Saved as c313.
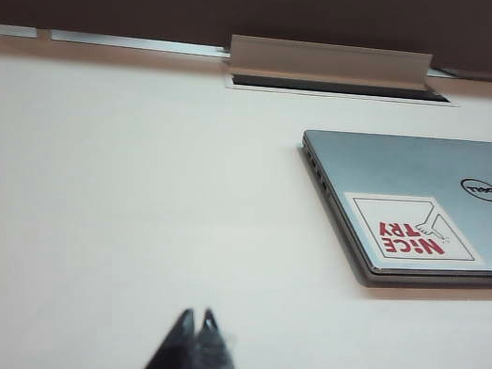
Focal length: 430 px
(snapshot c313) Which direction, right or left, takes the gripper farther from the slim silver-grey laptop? left
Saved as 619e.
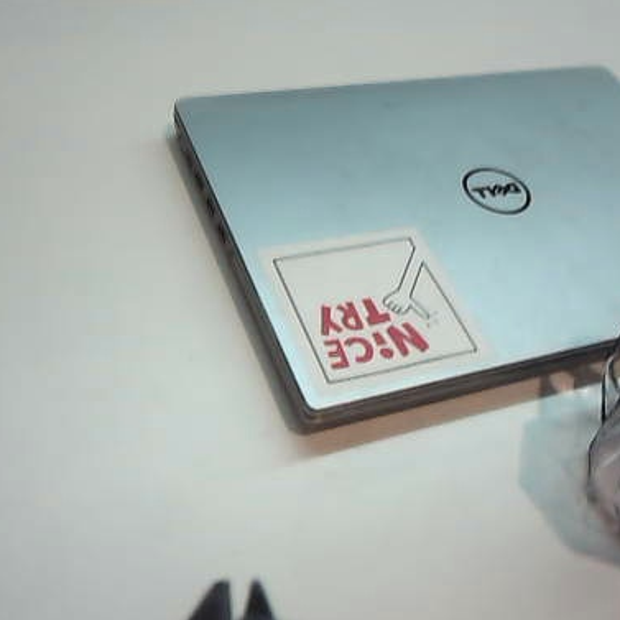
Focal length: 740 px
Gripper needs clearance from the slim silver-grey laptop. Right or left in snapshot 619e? left
